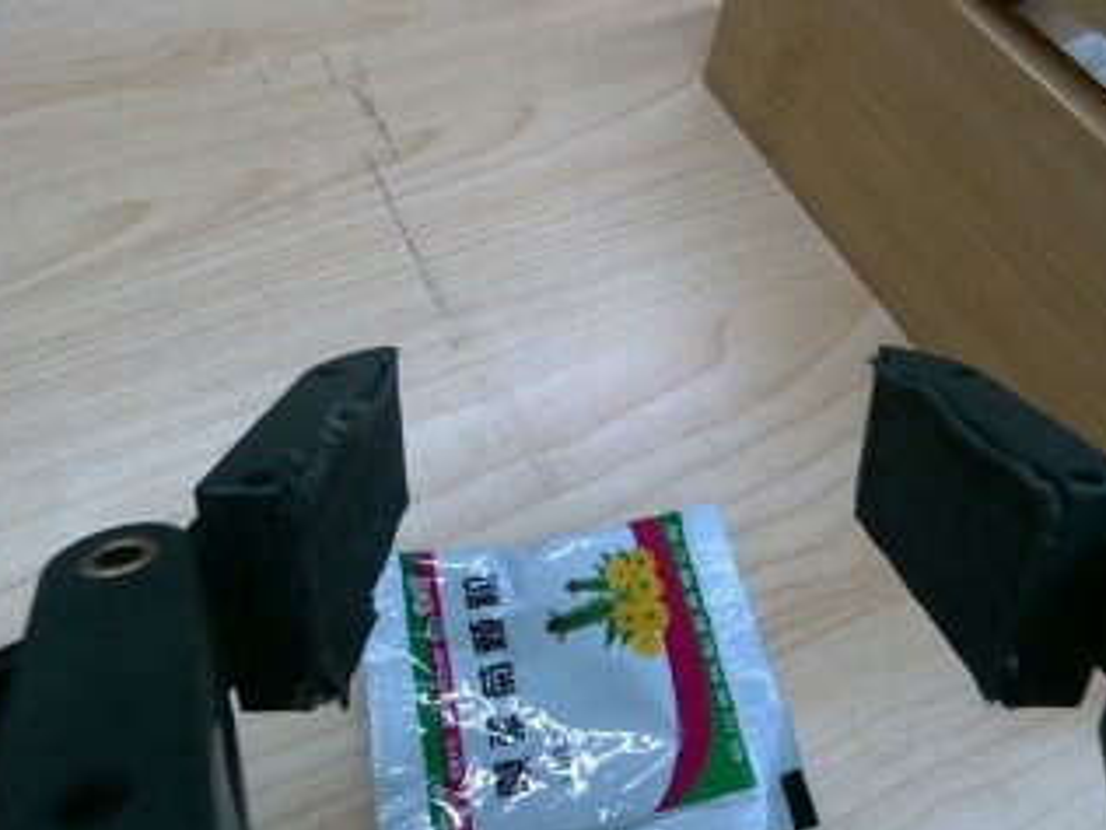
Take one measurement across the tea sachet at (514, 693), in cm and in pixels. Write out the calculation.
Physical size ≈ 8.1 cm
Endpoints: (370, 707), (771, 669)
Apparent size = √((771 - 370)² + (707 - 669)²) = 403 px
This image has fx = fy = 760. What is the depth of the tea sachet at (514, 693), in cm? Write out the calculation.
Distance from the camera = focal length × physical size / apparent size = 760 × 8.1 / 403 = 15.3 cm
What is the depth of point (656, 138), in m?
0.240
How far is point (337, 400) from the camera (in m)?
0.092
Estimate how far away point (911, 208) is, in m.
0.193
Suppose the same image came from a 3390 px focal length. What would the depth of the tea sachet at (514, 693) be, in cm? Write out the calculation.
Distance from the camera = focal length × physical size / apparent size = 3390 × 8.1 / 403 = 68.1 cm
